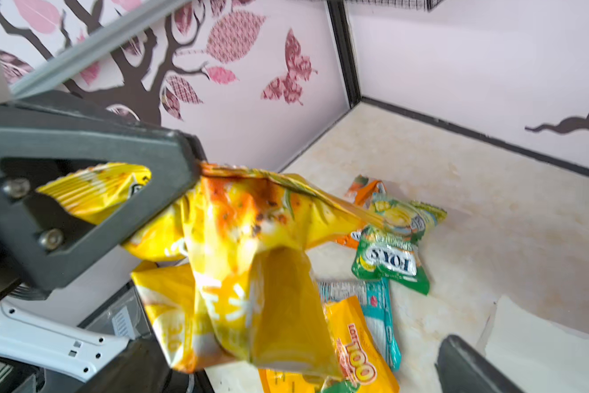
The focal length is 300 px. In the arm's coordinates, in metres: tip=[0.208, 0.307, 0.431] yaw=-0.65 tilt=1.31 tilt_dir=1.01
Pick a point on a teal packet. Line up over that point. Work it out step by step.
Teal packet: pixel (382, 322)
Where the gripper would land: below the image
Error right in the image: about 0.021 m
Error up in the image: about 0.168 m
Image right, in the arm's axes = (cos(yaw), sin(yaw)) = (cos(-0.65), sin(-0.65)) = (0.796, -0.605)
Image up, in the arm's axes = (-sin(yaw), cos(yaw)) = (0.605, 0.796)
Move = error right * image right + error up * image up = 0.021 * (0.796, -0.605) + 0.168 * (0.605, 0.796) = (0.118, 0.121) m
New position = tip + move = (0.208, 0.307) + (0.118, 0.121) = (0.326, 0.428) m
Distance to move = sqrt(0.118^2 + 0.121^2) = 0.169 m
Lined up before moving (within 0.02 m)? 0.169 >= 0.02, so no
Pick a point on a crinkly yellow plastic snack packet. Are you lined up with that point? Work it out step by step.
Crinkly yellow plastic snack packet: pixel (239, 253)
Where the gripper would land: below the image
Error right in the image: about -0.011 m
Error up in the image: about 0.024 m
Image right, in the arm's axes = (cos(yaw), sin(yaw)) = (cos(-0.65), sin(-0.65)) = (0.796, -0.605)
Image up, in the arm's axes = (-sin(yaw), cos(yaw)) = (0.605, 0.796)
Move = error right * image right + error up * image up = -0.011 * (0.796, -0.605) + 0.024 * (0.605, 0.796) = (0.006, 0.026) m
New position = tip + move = (0.208, 0.307) + (0.006, 0.026) = (0.214, 0.333) m
Distance to move = sqrt(0.006^2 + 0.026^2) = 0.027 m
Lined up (within 0.02 m)? 0.027 >= 0.02, so no
